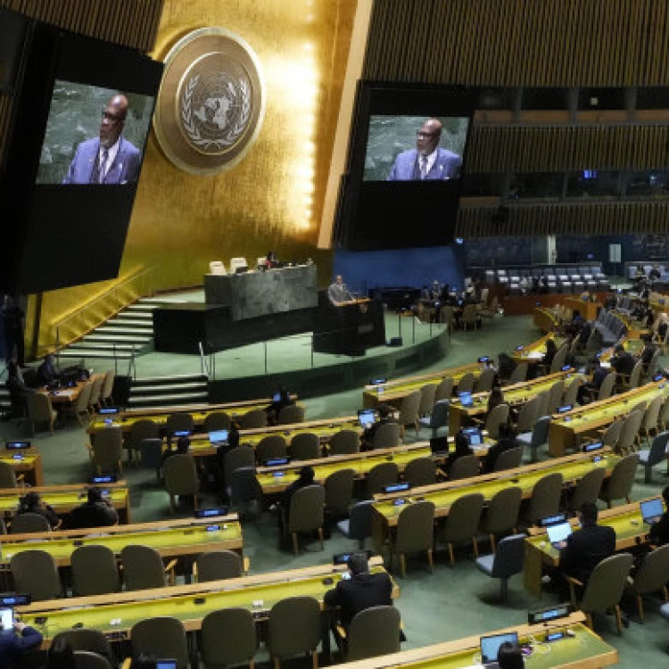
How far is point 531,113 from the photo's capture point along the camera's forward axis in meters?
25.4

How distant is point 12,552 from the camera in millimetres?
8086

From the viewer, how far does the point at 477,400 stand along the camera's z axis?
1379 centimetres

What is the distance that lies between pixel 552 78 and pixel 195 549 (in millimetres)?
18625

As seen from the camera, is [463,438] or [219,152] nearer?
[463,438]

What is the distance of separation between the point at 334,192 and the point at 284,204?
1465mm

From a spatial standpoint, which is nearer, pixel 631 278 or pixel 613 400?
pixel 613 400

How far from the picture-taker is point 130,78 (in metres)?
15.6

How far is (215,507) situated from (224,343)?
7326mm

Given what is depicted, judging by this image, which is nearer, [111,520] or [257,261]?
[111,520]

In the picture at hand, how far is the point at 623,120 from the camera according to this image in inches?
1004

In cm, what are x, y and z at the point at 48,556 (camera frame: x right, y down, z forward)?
(-242, 187, 784)

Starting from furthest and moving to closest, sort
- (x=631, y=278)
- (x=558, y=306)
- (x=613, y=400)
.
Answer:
(x=631, y=278) > (x=558, y=306) > (x=613, y=400)

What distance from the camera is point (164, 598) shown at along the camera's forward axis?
7051 millimetres

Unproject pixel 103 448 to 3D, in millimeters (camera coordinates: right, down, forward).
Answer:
(-3121, 1533, 12492)

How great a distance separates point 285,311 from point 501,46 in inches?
344

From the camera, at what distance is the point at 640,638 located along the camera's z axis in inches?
302

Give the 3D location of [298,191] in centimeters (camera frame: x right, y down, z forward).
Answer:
(-92, -363, 2347)

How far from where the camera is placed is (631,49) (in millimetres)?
23422

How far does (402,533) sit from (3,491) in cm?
448

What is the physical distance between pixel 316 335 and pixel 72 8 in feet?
24.1

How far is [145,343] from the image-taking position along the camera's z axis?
1895 centimetres

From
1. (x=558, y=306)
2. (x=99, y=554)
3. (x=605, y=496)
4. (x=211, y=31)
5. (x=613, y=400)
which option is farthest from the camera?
(x=558, y=306)
